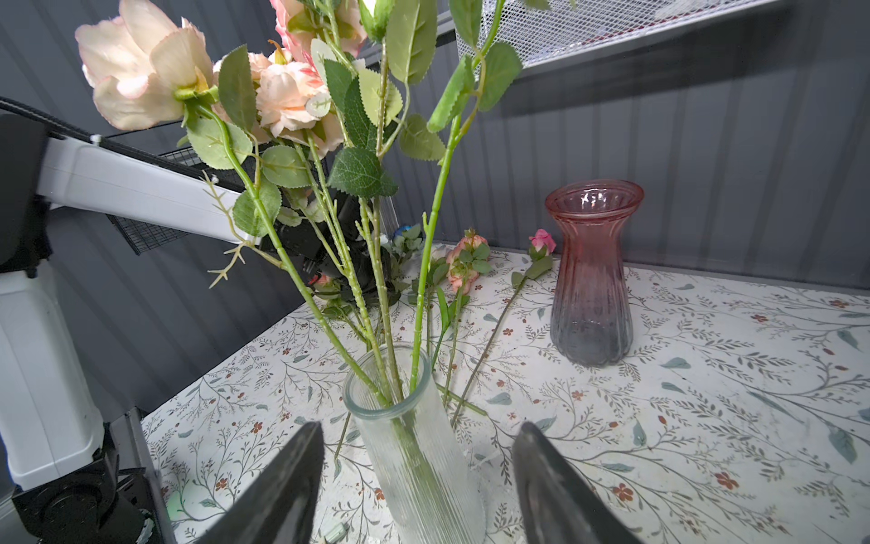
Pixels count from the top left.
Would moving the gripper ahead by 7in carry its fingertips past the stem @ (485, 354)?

No

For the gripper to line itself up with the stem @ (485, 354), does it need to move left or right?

Right

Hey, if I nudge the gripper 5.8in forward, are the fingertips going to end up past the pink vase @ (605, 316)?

No

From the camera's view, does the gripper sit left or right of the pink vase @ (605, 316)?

Left

